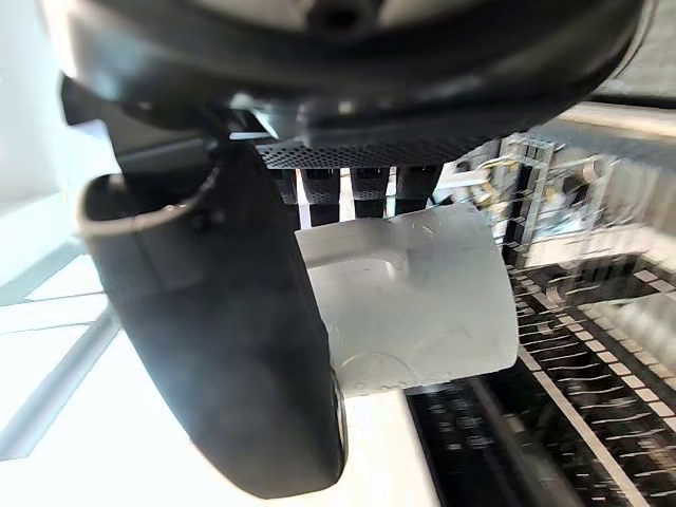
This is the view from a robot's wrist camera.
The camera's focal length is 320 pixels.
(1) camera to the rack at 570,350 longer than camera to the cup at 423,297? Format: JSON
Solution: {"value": true}
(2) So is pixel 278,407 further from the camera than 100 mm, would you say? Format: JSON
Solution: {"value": false}
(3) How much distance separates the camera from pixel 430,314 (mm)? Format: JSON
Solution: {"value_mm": 86}
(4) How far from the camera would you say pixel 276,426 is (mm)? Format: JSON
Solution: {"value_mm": 65}
